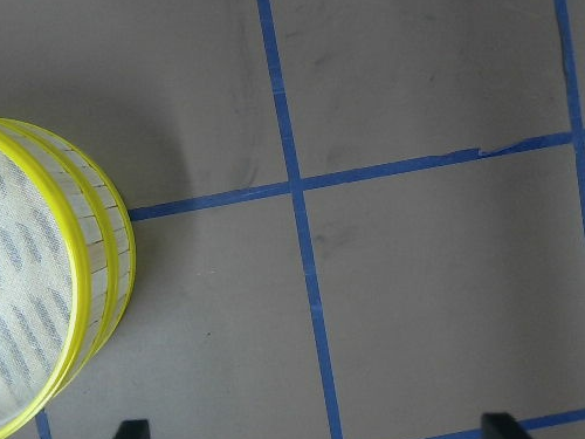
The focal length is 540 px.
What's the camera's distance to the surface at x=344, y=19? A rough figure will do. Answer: roughly 43 centimeters
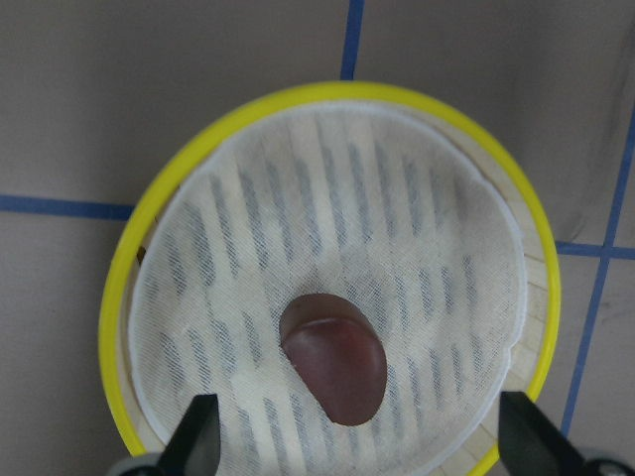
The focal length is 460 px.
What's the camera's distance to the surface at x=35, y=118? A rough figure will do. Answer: roughly 27 centimeters
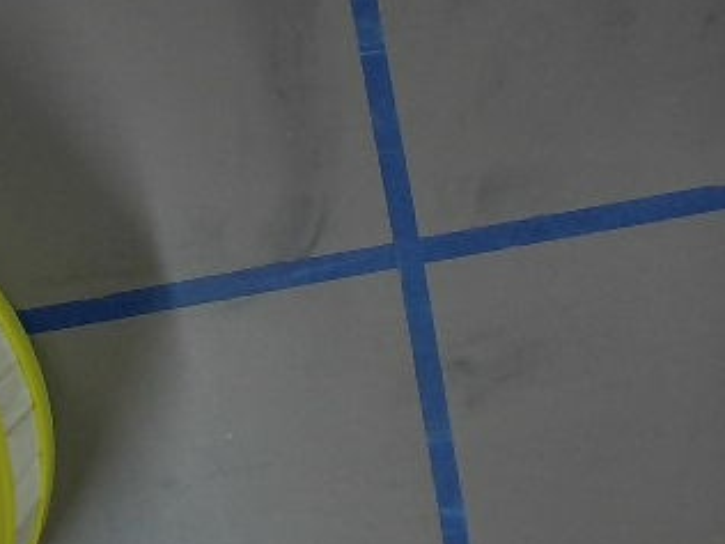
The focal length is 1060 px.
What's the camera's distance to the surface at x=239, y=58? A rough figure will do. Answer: roughly 38 centimeters
